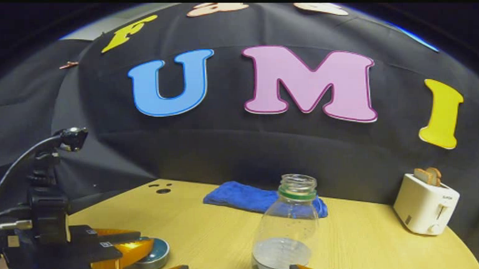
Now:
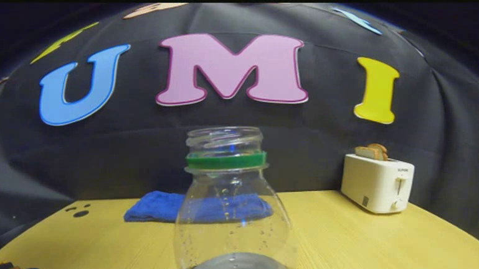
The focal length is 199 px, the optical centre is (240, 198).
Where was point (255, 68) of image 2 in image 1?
[331, 85]
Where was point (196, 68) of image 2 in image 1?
[279, 81]
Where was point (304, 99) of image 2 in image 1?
[374, 118]
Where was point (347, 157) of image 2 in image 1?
[405, 177]
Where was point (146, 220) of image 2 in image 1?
[221, 205]
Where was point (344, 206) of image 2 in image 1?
[390, 221]
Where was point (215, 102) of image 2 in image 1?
[295, 115]
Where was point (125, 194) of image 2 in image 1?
[204, 179]
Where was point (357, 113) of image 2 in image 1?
[421, 136]
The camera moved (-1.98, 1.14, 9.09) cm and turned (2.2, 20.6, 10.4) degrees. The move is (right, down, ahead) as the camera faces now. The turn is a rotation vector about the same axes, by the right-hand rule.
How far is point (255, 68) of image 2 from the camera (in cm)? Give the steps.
Same point in image 1: (331, 85)
Lens distortion: too large to triangulate
Estimated depth ≈ 40.4 cm
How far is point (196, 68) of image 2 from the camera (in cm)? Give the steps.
Same point in image 1: (279, 81)
Lens distortion: too large to triangulate
Estimated depth ≈ 38.5 cm
